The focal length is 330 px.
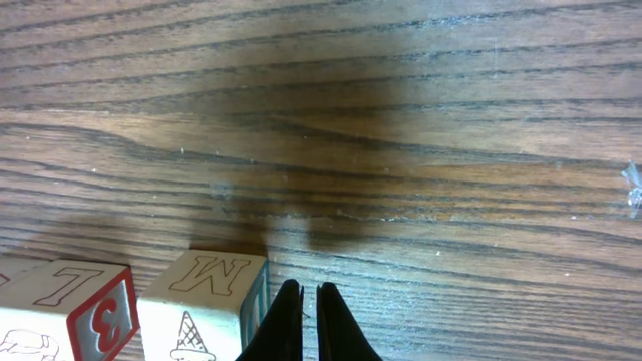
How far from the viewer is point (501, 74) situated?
0.295 ft

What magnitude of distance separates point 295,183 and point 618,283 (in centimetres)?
10.8

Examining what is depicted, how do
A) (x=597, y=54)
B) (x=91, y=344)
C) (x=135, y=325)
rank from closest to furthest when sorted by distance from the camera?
(x=597, y=54) < (x=91, y=344) < (x=135, y=325)

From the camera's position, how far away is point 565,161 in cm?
9.4

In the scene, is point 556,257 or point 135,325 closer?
point 556,257

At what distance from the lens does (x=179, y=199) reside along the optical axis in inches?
4.46

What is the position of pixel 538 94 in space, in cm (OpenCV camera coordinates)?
(6.2, -2.4, 9.0)

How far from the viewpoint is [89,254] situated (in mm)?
125

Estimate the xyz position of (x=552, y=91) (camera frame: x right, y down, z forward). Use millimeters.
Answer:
(65, -24, 90)

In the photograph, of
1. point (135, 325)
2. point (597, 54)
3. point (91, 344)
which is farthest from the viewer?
point (135, 325)

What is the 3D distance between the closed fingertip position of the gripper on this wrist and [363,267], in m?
0.024

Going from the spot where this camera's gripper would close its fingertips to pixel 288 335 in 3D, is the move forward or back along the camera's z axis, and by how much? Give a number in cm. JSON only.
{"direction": "back", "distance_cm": 2.8}

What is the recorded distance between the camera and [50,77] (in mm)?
106

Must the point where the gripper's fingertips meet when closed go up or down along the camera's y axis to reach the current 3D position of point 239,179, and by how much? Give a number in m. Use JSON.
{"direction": "up", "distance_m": 0.035}

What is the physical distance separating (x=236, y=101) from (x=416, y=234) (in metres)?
0.072

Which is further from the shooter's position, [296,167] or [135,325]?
[135,325]

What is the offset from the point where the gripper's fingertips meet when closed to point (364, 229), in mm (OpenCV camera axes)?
(16, -18, 13)

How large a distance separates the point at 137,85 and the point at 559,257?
14.5 centimetres

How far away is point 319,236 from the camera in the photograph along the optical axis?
0.362ft

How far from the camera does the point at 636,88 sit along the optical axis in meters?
0.087

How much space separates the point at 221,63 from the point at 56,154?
0.070 meters

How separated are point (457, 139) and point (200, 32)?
0.083 meters

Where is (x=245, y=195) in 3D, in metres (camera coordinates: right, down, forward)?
(-0.024, 0.005, 0.110)

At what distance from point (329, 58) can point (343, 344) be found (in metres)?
0.074

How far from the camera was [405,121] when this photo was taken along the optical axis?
3.81 inches

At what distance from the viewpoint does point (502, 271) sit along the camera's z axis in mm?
106
